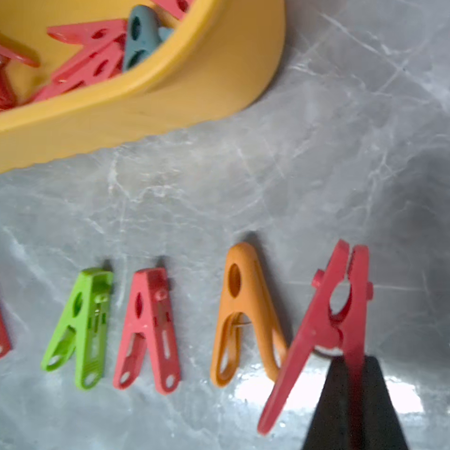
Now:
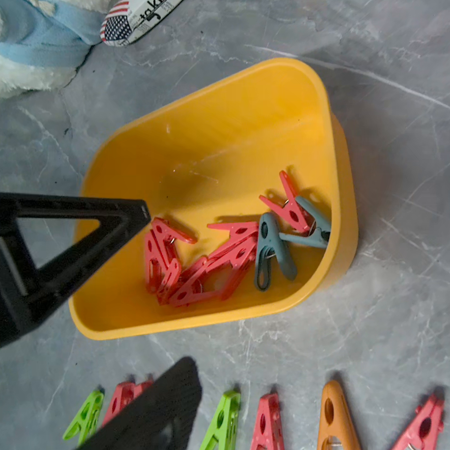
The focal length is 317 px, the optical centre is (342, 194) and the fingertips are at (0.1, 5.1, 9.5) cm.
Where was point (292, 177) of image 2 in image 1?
out of view
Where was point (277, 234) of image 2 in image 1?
[156, 31]
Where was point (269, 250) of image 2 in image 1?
[142, 55]
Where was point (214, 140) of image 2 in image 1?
out of view
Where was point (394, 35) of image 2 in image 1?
out of view
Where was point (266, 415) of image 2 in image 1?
[144, 294]
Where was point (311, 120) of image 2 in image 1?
out of view
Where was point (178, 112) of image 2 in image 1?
out of view
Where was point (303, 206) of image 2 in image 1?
out of view
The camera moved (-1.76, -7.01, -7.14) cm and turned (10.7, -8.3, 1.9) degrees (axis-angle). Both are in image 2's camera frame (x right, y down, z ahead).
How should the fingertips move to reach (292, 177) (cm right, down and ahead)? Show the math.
Match in image 1: out of view, so can't triangulate
Depth by eye ≈ 27.4 cm
Right of the camera = (x - centre x) × depth / focal length = (292 - 342) × 27.4 / 317 = -4.3 cm
Down from the camera = (y - centre y) × depth / focal length = (177 - 194) × 27.4 / 317 = -1.5 cm
Offset = (right, down, depth) - fingertips = (-4.3, -1.5, 27.4) - (0.1, 5.1, 9.5) = (-4.4, -6.6, 17.9) cm
Between the fingers? no
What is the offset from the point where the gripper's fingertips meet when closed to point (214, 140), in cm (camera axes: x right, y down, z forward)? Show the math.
Match in image 1: out of view, so can't triangulate
Depth by eye ≈ 29.9 cm
Right of the camera ≈ -12.1 cm
Down from the camera ≈ -4.8 cm
Offset = (right, down, depth) - fingertips = (-12.1, -4.8, 29.9) - (0.1, 5.1, 9.5) = (-12.2, -9.9, 20.4) cm
Between the fingers? no
